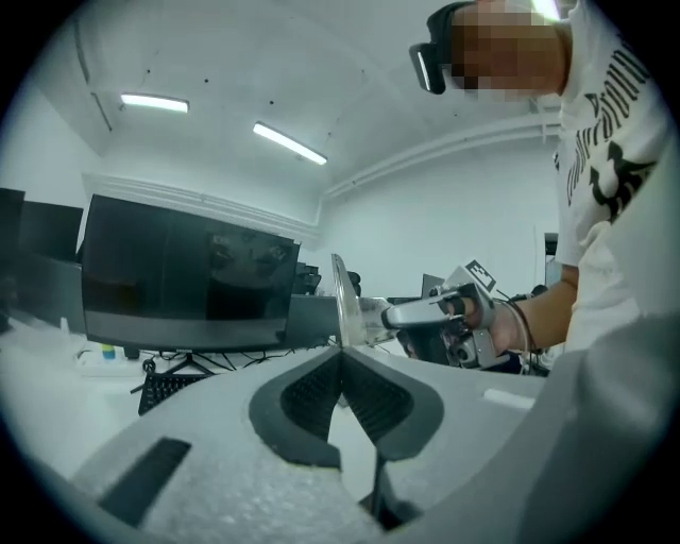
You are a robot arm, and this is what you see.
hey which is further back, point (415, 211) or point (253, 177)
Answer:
Point (253, 177).
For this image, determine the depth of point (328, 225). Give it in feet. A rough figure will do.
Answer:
13 feet.
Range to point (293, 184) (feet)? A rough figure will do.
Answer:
12 feet.
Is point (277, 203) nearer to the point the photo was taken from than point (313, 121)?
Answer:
No.
